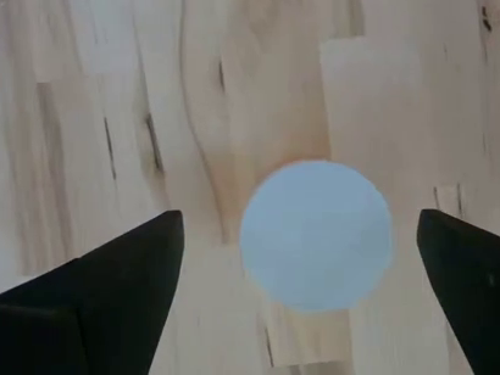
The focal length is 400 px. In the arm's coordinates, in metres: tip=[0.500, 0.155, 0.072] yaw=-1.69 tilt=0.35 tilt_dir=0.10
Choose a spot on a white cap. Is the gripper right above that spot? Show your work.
White cap: at (315, 235)
Going straight down, the gripper lands at: (305, 226)
Gap right in the picture ≈ 0.003 m
Gap up in the picture ≈ -0.003 m
Picture right, in the arm's axes = (cos(yaw), sin(yaw)) = (cos(-1.69), sin(-1.69)) = (-0.119, -0.993)
Picture up, in the arm's axes = (-sin(yaw), cos(yaw)) = (0.993, -0.119)
Move = gap right × picture right + gap up × picture up = 0.003 × (-0.119, -0.993) + (-0.003) × (0.993, -0.119) = (-0.003, -0.003) m
Goal = tip + move = (0.500, 0.155) + (-0.003, -0.003) = (0.497, 0.152) m
Distance to move = √((-0.003)² + (-0.003)²) = 0.004 m
Lined up (within 0.02 m)? 0.004 < 0.02, so yes
